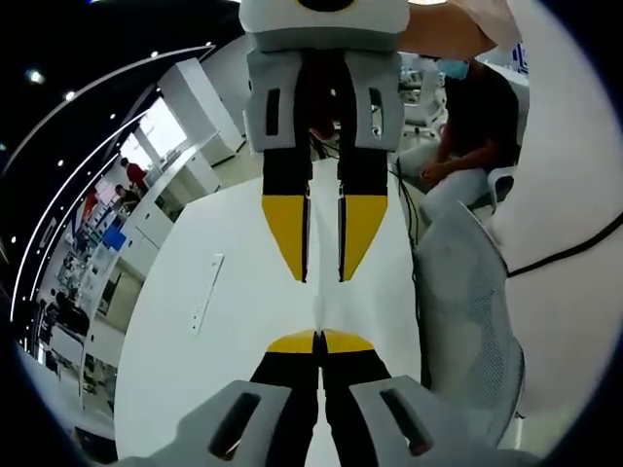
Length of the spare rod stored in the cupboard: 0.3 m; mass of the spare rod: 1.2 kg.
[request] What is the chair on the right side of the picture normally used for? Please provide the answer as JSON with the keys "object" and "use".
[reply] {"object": "chair", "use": "sitting on"}
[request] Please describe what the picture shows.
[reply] The picture shows a fisheye view of grey, black and yellow grippers over a white surface in a bright indoor workspace, with people in the background.
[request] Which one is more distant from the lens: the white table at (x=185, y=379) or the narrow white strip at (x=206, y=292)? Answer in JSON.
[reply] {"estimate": "narrow white strip"}
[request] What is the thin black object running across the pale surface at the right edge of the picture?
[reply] A black cable.
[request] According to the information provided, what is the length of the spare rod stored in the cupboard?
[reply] The stated length of the spare rod is 0.3 m.
